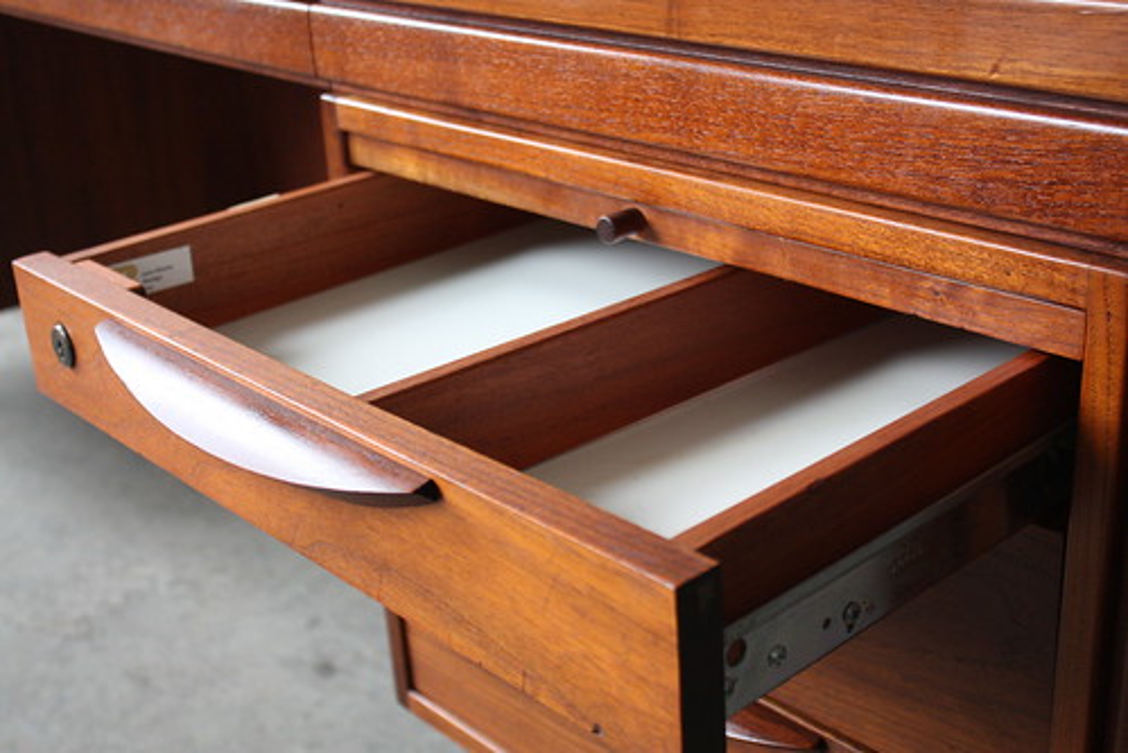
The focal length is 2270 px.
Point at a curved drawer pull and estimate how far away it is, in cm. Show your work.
Pixel: (254, 428)
Edge pixels: (96, 333), (430, 500)
Size in the image = √((430 − 96)² + (500 − 333)²) = 373 px
Physical size ≈ 17.0 cm
Distance from the camera = focal length × physical size ÷ size in the image = 2270 × 17.0 ÷ 373 = 103.5 cm
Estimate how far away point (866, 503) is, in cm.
96.4
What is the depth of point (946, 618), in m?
1.207
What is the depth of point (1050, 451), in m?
1.044
